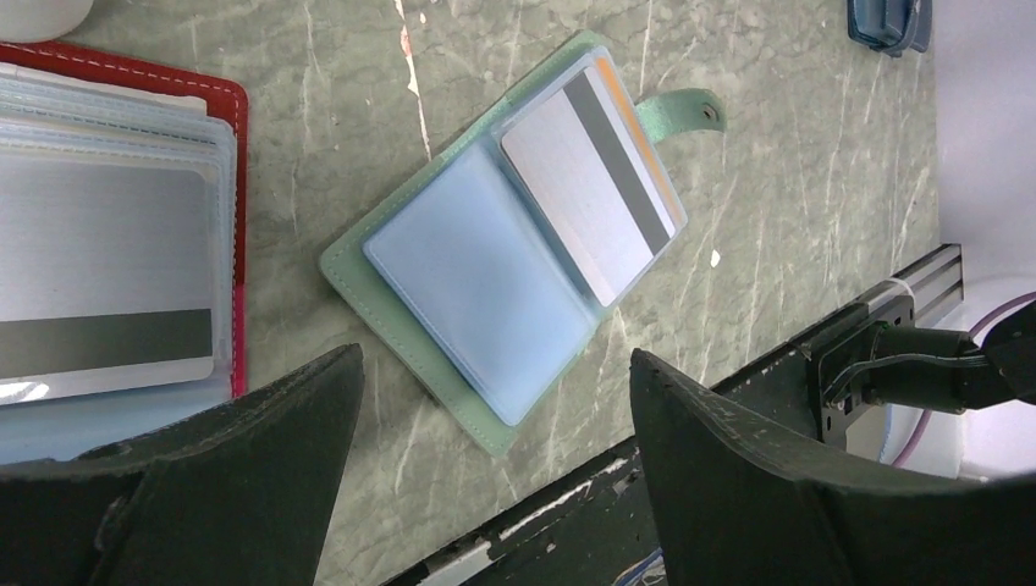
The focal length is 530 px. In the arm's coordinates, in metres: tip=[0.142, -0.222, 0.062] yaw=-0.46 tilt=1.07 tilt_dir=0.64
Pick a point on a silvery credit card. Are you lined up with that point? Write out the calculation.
Silvery credit card: at (577, 147)
Spot straight below the gripper: (415, 345)
Offset right in the image ≈ 0.062 m
Offset up in the image ≈ 0.078 m
Image right, in the arm's axes = (cos(yaw), sin(yaw)) = (cos(-0.46), sin(-0.46)) = (0.896, -0.444)
Image up, in the arm's axes = (-sin(yaw), cos(yaw)) = (0.444, 0.896)
Move = offset right · image right + offset up · image up = 0.062 · (0.896, -0.444) + 0.078 · (0.444, 0.896) = (0.090, 0.042) m
Goal = tip + move = (0.142, -0.222) + (0.090, 0.042) = (0.232, -0.180) m
Distance to move = √(0.090² + 0.042²) = 0.099 m
Lined up (within 0.02 m)? 0.099 ≥ 0.02, so no
